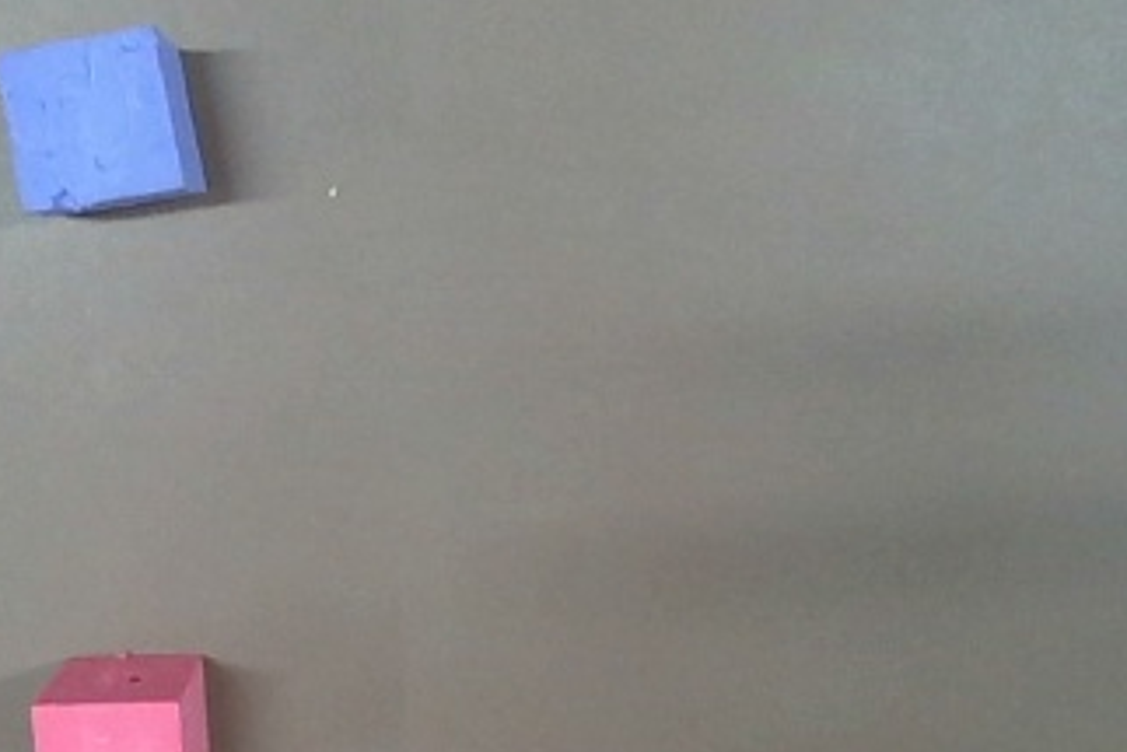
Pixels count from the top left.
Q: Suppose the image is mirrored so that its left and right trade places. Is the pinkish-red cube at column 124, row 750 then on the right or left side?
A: Right.
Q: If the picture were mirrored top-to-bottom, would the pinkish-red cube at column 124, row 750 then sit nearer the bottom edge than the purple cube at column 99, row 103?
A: No.
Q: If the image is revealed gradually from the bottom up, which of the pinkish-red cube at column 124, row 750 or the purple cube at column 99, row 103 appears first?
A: The pinkish-red cube.
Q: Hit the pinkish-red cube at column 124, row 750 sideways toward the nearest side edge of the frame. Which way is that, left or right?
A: Left.
